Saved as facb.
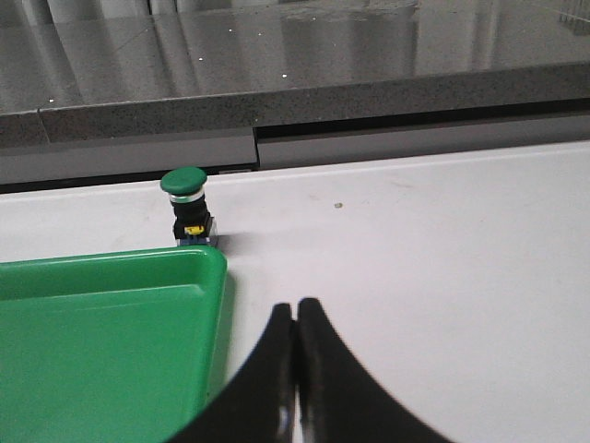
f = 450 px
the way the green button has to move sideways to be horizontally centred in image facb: right.
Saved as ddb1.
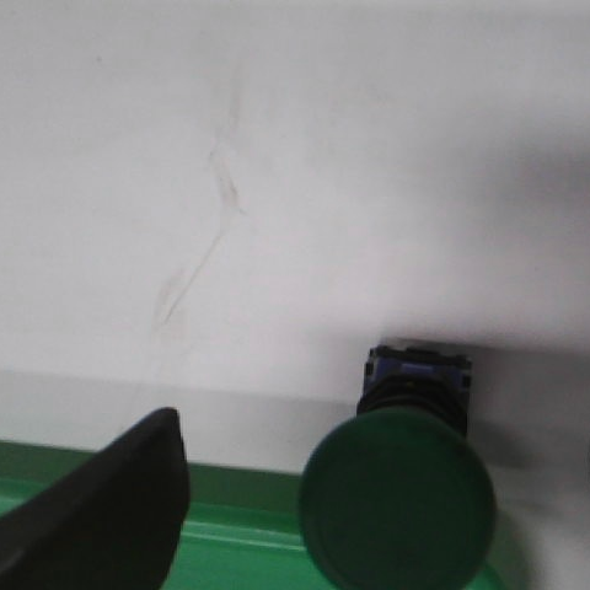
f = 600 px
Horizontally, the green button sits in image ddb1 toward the right.
